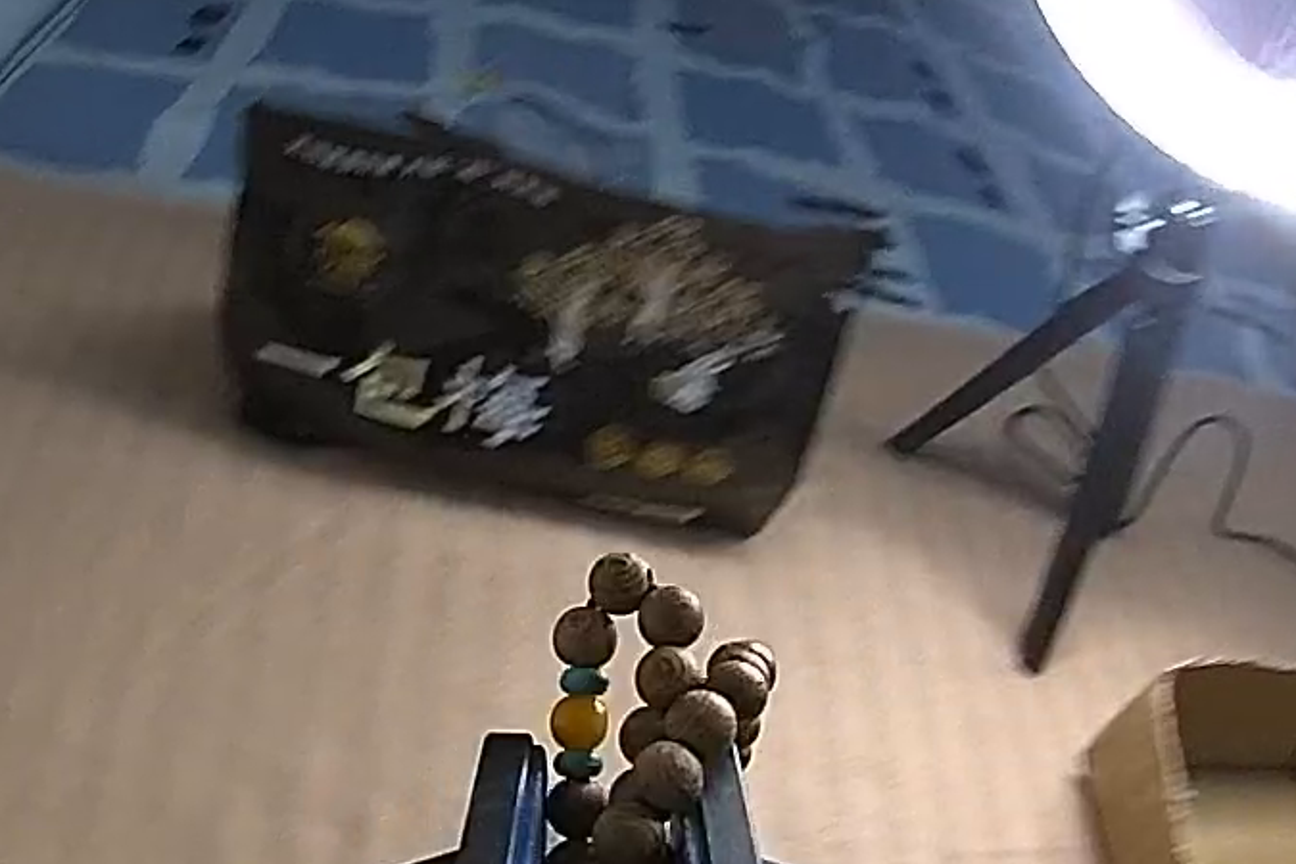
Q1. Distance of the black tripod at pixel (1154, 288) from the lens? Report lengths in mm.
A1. 430 millimetres

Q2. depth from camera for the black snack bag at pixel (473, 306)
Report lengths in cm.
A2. 44.0 centimetres

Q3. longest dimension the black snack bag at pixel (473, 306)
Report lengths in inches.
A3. 9.2 inches

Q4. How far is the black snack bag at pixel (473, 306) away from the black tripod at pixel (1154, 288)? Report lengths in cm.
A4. 26.8 centimetres

